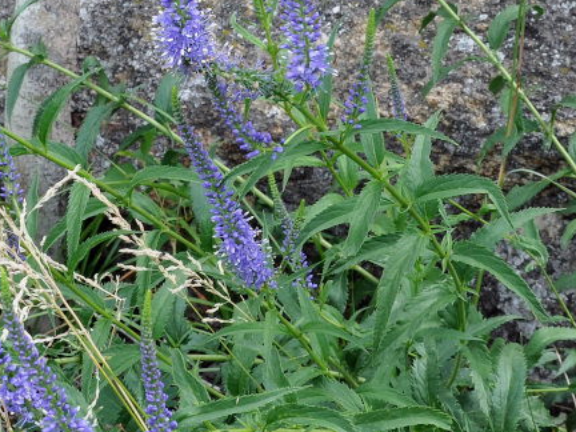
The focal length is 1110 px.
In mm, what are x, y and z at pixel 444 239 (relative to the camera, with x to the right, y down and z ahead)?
(328, 47, 2489)

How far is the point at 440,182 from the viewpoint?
7.32 ft

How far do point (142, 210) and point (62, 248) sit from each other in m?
0.76

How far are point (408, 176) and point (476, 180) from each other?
0.18m

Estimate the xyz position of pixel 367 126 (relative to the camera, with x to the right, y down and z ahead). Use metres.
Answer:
(0.15, -0.17, 2.19)

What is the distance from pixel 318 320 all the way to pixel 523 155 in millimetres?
1011

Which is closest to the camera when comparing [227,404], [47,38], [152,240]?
[227,404]

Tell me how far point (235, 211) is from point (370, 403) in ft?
1.46

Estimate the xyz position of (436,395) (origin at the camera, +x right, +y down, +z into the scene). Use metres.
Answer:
(0.27, 0.34, 2.22)

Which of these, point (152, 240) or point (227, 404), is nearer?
point (227, 404)

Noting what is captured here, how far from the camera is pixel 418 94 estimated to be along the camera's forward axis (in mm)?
3072

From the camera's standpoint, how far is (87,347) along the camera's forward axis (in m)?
1.96

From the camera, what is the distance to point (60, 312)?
2086 millimetres

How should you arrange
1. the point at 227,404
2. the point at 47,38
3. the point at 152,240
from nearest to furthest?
the point at 227,404 → the point at 152,240 → the point at 47,38

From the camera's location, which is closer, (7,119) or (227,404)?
(227,404)

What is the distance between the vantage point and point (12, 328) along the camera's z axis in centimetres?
174

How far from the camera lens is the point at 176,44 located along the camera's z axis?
2.09 metres

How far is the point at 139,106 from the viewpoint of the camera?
3.29 metres

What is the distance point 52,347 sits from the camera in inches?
113

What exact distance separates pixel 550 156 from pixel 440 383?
0.89 m

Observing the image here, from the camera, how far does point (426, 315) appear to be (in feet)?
7.37

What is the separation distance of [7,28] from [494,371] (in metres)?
1.31

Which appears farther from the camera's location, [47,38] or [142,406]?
[47,38]
